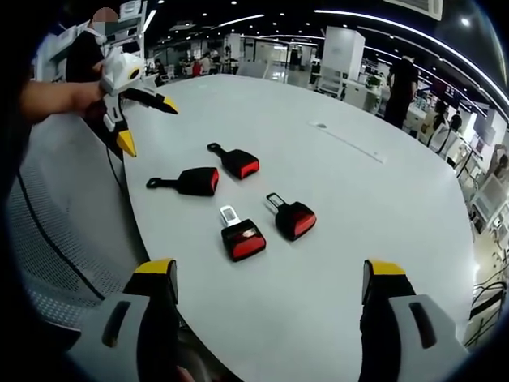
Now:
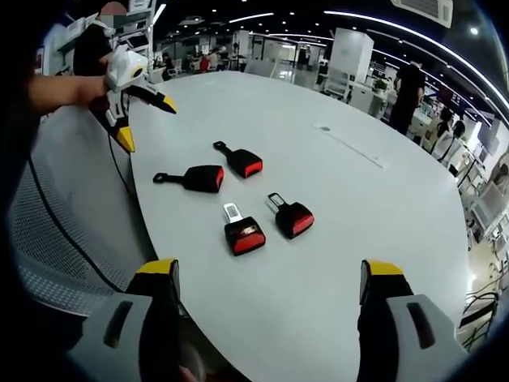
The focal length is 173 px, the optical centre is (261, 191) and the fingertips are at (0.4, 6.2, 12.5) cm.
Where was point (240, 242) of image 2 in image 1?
[239, 247]
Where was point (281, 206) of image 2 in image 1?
[281, 206]
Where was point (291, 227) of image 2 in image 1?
[292, 228]
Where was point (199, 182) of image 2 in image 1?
[194, 186]
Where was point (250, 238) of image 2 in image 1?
[250, 241]
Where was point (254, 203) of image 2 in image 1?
[252, 204]
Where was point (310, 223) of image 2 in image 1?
[313, 223]
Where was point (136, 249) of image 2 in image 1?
[132, 259]
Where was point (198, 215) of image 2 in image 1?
[193, 220]
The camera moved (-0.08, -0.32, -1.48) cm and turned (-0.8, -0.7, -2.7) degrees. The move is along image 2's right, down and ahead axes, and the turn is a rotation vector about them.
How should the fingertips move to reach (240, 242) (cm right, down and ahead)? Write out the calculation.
In image 1: (239, 247)
Lens distortion: small
With the camera's turn undone = (239, 247) rotated by (0.8, 0.7, 2.7) degrees = (239, 243)
Disparity in x = 239 - 240 = -1 px, too small to triangulate
Estimated depth: about 23.6 cm
Right of the camera: about -3.0 cm
Down from the camera: about 7.3 cm
Offset = (right, down, depth) - fingertips = (-3.0, 7.3, 23.6) - (0.4, 6.2, 12.5) = (-3.4, 1.1, 11.1) cm
If I closed now, would that point be between the fingertips? no
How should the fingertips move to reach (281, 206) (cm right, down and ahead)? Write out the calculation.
In image 1: (281, 206)
Lens distortion: small
With the camera's turn undone = (281, 206) rotated by (0.8, 0.7, 2.7) degrees = (282, 205)
Disparity in x = 282 - 281 = 1 px, too small to triangulate
Estimated depth: about 29.9 cm
Right of the camera = (x - centre x) * depth / focal length = (281 - 261) * 29.9 / 173 = 3.5 cm
Down from the camera = (y - centre y) * depth / focal length = (206 - 191) * 29.9 / 173 = 2.6 cm
Offset = (right, down, depth) - fingertips = (3.5, 2.6, 29.9) - (0.4, 6.2, 12.5) = (3.1, -3.6, 17.4) cm
If I closed now, would that point be between the fingertips? no
